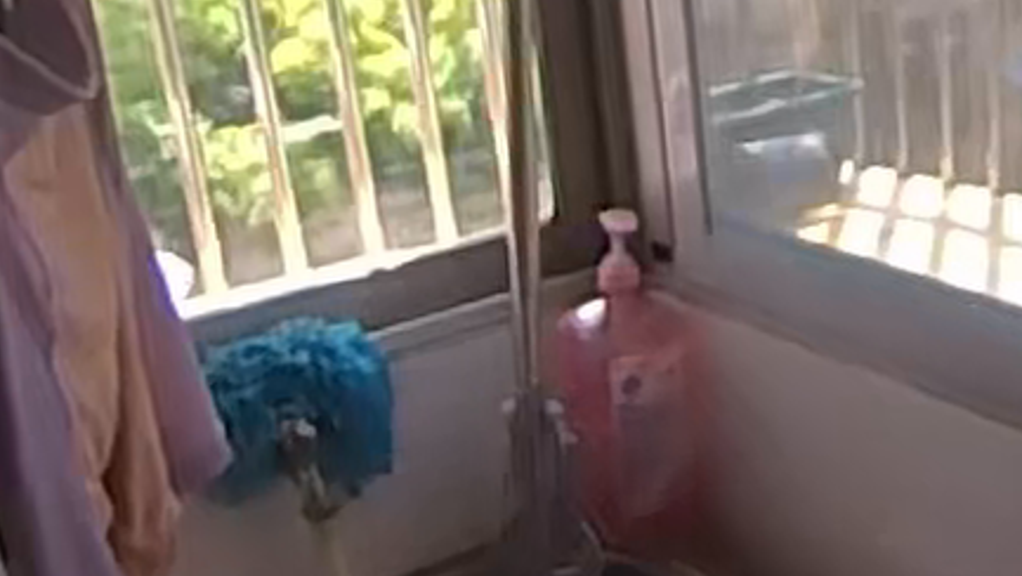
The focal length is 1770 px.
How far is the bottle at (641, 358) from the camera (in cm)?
159.8
